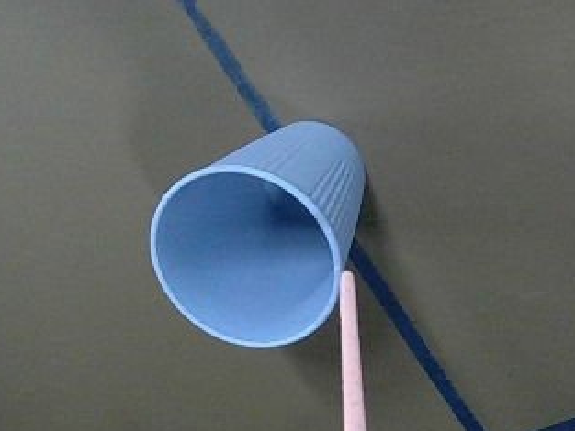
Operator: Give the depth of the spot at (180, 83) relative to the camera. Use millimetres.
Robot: Depth: 446mm.
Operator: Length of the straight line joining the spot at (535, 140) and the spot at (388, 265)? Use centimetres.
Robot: They're about 10.0cm apart.
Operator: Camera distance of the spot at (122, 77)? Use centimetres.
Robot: Maybe 45.4cm.
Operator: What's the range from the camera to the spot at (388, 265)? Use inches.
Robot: 17.7in or so.
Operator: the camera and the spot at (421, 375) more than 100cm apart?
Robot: No.
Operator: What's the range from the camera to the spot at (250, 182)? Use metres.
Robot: Roughly 0.428m from the viewpoint.
